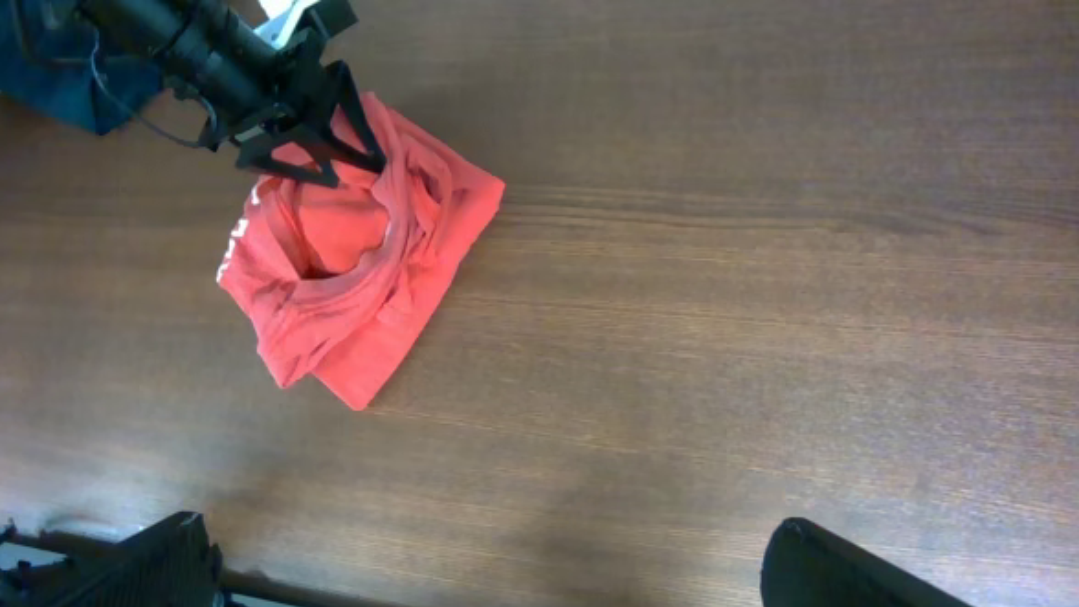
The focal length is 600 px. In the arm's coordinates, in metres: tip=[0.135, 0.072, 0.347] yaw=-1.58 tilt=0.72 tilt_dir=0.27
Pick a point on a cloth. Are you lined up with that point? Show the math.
Cloth: pixel (347, 253)
Spot straight below the gripper: (604, 500)
Error right in the picture ≈ -0.192 m
Error up in the picture ≈ 0.187 m
Picture right, in the arm's axes = (cos(yaw), sin(yaw)) = (cos(-1.58), sin(-1.58)) = (-0.009, -1.000)
Picture up, in the arm's axes = (-sin(yaw), cos(yaw)) = (1.000, -0.009)
Move = error right × picture right + error up × picture up = -0.192 × (-0.009, -1.000) + 0.187 × (1.000, -0.009) = (0.189, 0.190) m
New position = tip + move = (0.135, 0.072) + (0.189, 0.190) = (0.324, 0.262) m
Length of the move = √(0.189² + 0.190²) = 0.268 m
Lined up (within 0.02 m)? 0.268 ≥ 0.02, so no
